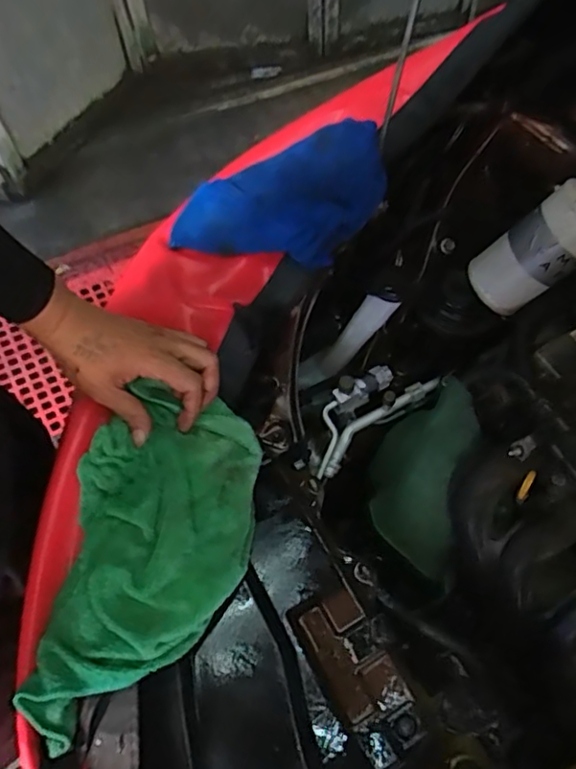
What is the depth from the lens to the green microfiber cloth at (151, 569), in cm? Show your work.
Opposite edges: (162, 384), (58, 758)
Actual span across the line of sight ≈ 33.3 cm
Apparent span = sqrt((162 - 58)^2 + (758 - 384)^2) = 388 px
Focal length ≈ 580 px
Depth = focal length * actual span / apparent span = 580 * 33.3 / 388 = 49.8 cm
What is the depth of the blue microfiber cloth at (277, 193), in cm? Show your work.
Opposite edges: (168, 245), (379, 145)
Actual span across the line of sight ≈ 26.1 cm
Apparent span = sqrt((379 - 168)^2 + (245 - 145)^2) = 233 px
Depth = focal length * actual span / apparent span = 580 * 26.1 / 233 = 65.0 cm
